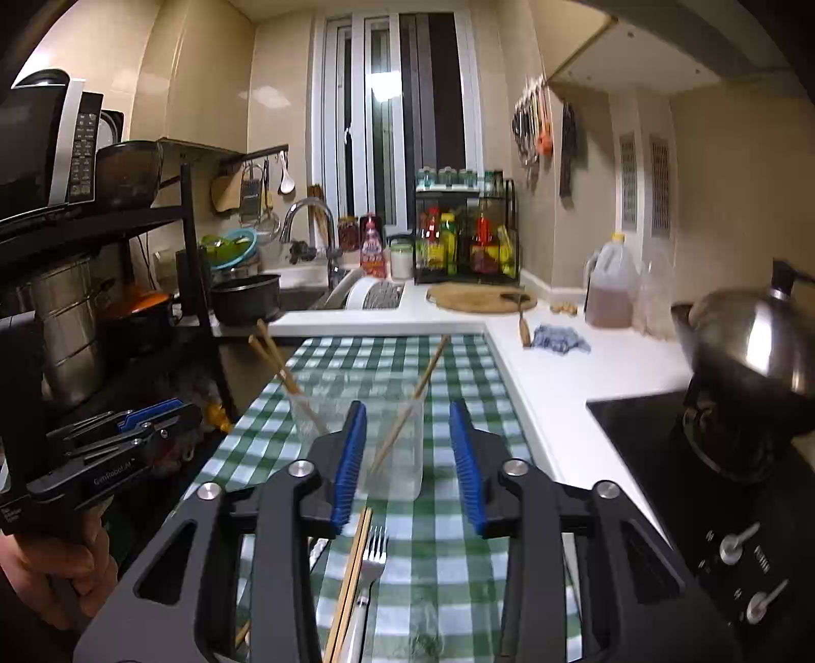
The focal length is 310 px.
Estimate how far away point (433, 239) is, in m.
1.136
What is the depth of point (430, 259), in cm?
114.6
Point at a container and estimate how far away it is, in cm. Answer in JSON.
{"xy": [609, 275], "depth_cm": 66.6}
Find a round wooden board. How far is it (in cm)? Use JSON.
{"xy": [468, 298], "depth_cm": 92.4}
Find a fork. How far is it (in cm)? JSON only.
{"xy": [375, 556], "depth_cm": 27.2}
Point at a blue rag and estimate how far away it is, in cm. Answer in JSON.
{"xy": [559, 339], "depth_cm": 60.0}
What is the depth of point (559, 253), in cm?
81.9
